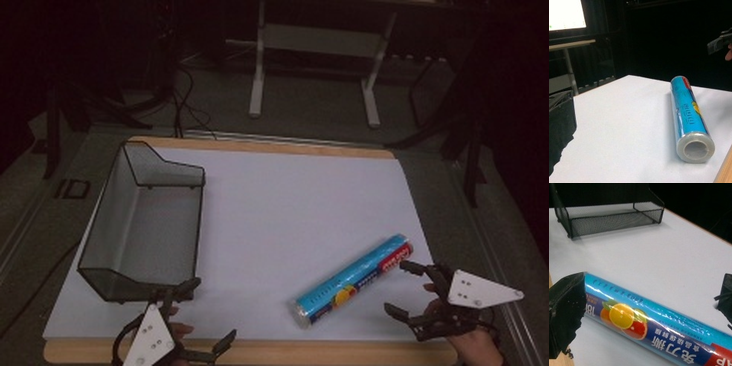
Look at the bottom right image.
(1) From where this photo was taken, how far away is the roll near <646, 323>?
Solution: About 7.8 inches.
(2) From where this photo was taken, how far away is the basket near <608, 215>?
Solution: About 17.8 inches.
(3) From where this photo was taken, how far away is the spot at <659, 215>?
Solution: About 21.8 inches.
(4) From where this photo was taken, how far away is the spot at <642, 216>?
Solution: About 20.4 inches.
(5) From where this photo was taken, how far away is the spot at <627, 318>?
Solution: About 8.1 inches.
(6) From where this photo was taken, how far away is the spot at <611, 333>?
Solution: About 9.5 inches.
